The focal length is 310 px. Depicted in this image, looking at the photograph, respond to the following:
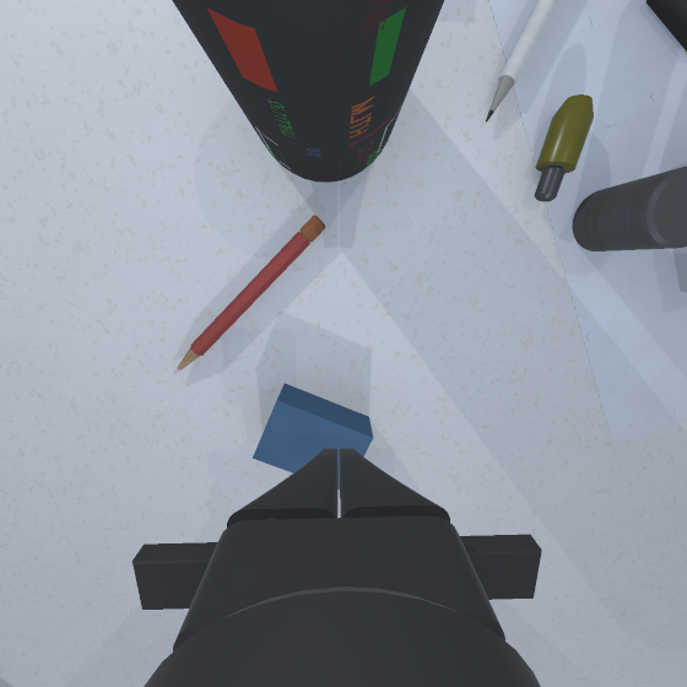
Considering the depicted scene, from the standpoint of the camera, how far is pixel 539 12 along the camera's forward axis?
5.18 inches

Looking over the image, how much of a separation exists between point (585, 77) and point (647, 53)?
28mm

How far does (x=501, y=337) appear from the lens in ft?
0.573

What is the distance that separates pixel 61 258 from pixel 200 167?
0.087 metres

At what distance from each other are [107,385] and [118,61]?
0.522ft

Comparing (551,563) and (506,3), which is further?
(551,563)

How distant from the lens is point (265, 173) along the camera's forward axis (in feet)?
0.499

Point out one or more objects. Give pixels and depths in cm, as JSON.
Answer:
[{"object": "plug", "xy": [563, 144], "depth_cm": 13.7}, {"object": "cylinder", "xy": [636, 215], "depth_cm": 12.4}, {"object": "pencil", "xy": [253, 290], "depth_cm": 15.8}, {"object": "block", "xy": [309, 431], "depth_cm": 16.2}]

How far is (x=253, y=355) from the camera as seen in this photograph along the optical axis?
0.175 meters

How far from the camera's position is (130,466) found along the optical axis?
19.2 cm

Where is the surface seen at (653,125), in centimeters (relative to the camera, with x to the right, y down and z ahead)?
(14.8, -10.4, 14.9)

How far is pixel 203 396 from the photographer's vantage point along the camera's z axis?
181 millimetres

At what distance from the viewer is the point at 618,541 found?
21.1 centimetres

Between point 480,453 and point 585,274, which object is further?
point 480,453

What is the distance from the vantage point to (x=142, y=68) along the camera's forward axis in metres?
0.141

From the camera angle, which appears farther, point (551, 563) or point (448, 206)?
point (551, 563)

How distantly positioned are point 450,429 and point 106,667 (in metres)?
0.313

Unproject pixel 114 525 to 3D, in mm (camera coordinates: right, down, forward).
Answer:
(-149, 118, 203)
